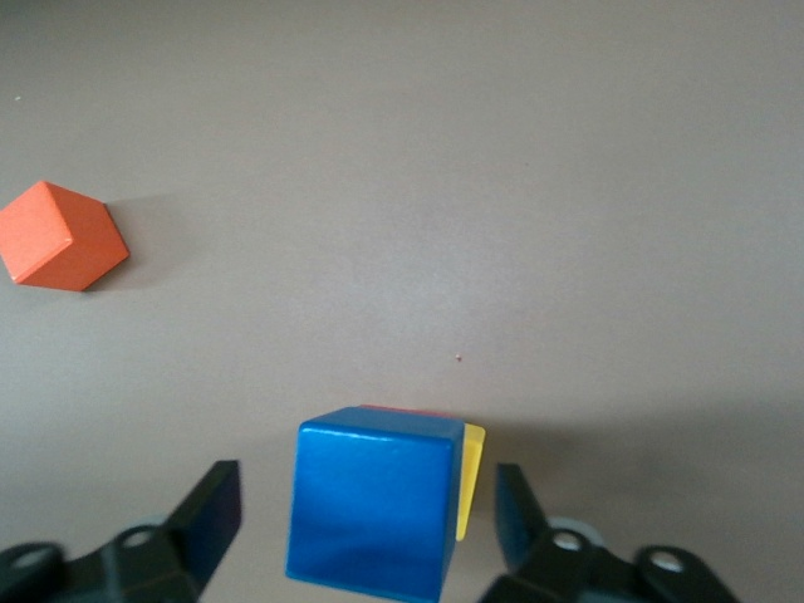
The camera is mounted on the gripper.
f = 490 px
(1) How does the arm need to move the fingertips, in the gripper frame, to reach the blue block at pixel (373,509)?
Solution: Right 0.0 in, down 0.2 in, back 0.4 in.
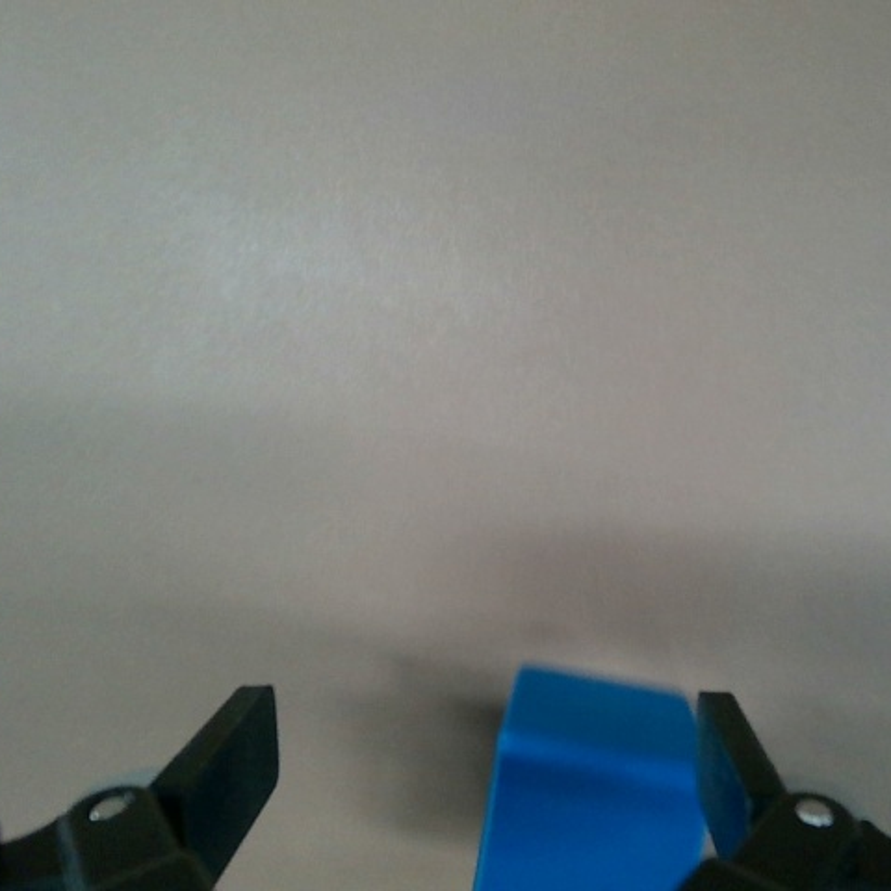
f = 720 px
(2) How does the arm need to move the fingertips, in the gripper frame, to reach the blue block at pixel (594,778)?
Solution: Right 0.9 in, down 0.6 in, back 0.1 in.
